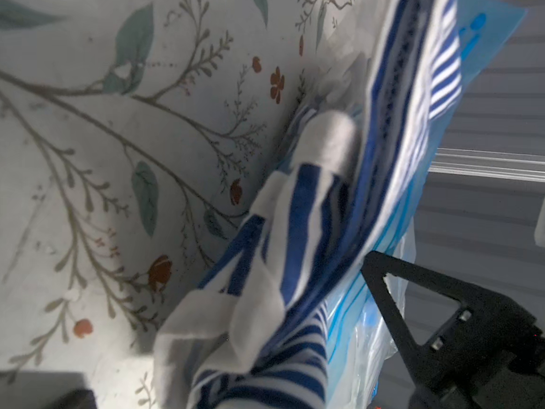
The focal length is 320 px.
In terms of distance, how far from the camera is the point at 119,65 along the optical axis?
3.39 inches

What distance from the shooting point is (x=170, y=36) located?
0.332ft

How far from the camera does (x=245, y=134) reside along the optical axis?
0.150 metres

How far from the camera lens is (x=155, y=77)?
3.84 inches

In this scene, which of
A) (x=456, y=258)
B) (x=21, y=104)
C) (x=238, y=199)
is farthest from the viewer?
(x=456, y=258)

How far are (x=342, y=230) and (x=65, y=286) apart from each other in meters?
0.076

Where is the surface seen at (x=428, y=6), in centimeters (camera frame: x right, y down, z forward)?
(3.9, -4.6, 8.7)

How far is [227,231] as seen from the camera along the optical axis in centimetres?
14.7

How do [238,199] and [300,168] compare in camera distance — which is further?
[238,199]

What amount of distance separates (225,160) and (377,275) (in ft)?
0.407

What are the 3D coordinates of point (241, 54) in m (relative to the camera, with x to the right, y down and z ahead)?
(-0.014, -0.058, 0.138)

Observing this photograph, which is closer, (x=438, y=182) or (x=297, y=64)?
(x=297, y=64)

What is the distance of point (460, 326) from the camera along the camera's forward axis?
17.2 cm

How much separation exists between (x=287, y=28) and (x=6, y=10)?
0.444 feet

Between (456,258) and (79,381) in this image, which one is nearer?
(79,381)

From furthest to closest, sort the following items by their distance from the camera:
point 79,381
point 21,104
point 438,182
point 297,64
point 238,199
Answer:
1. point 438,182
2. point 297,64
3. point 238,199
4. point 79,381
5. point 21,104

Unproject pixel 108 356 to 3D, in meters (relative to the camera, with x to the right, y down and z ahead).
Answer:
(-0.052, 0.045, 0.094)

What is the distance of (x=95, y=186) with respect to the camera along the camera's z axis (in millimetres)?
83

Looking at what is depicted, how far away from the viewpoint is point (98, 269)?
0.286 feet

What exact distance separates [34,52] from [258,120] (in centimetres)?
10.1

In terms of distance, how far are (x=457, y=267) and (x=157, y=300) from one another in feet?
2.334

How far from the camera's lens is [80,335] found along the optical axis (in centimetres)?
8.5

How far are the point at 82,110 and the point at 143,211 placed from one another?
3.3 centimetres
